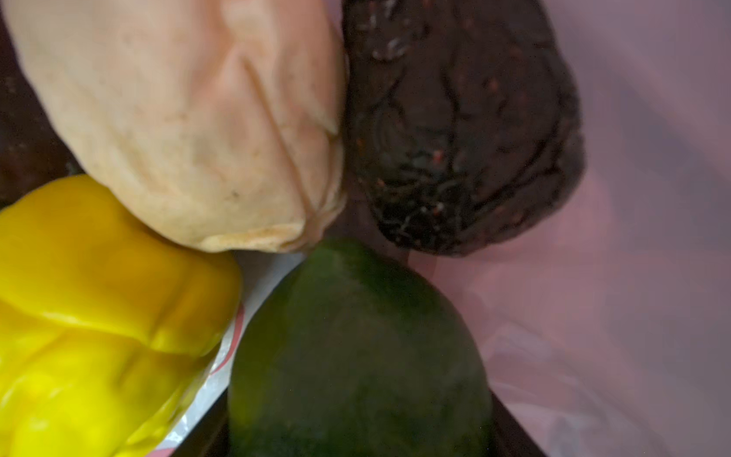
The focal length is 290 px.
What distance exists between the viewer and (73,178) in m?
0.07

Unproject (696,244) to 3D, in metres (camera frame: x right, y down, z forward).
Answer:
(0.120, 0.005, 0.112)

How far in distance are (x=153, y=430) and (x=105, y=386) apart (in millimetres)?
29

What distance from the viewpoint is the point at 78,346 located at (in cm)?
6.1

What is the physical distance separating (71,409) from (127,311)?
2.1cm

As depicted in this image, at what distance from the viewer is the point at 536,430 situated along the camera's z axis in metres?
0.12

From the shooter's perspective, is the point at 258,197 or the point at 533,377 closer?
the point at 258,197

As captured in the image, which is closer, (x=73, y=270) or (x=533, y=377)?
(x=73, y=270)

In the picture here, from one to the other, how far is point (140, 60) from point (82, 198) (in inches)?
1.75

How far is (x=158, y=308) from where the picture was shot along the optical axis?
0.232 ft

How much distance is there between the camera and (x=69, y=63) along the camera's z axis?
1.81 inches

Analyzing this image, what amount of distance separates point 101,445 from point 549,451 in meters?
0.15

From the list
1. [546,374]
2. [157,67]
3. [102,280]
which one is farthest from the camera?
[546,374]

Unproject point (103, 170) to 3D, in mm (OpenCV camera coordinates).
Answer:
(-53, -11, 55)

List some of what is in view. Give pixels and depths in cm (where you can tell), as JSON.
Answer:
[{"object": "dark green fruit", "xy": [354, 355]}, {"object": "yellow fruit", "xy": [65, 319], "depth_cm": 6.1}]

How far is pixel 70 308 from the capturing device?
0.06 metres

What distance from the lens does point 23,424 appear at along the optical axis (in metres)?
0.06

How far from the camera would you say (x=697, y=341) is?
116 mm
